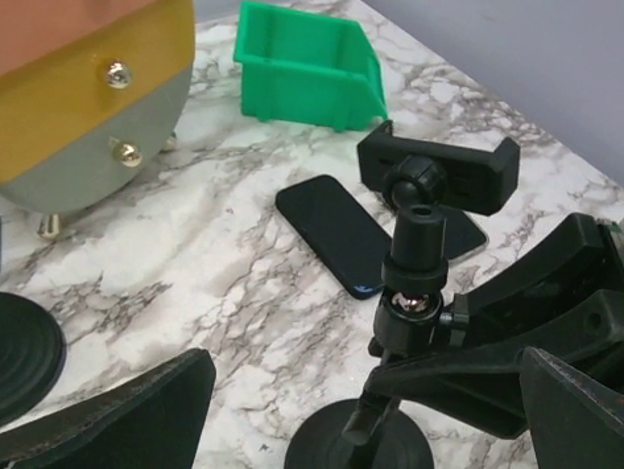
If the photo were rotated a quarter turn clockwise, would the marble end up nearer the top or bottom?
top

From the camera's view, the space between the phone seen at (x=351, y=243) and the marble lies on which side of the phone, right or left?
left

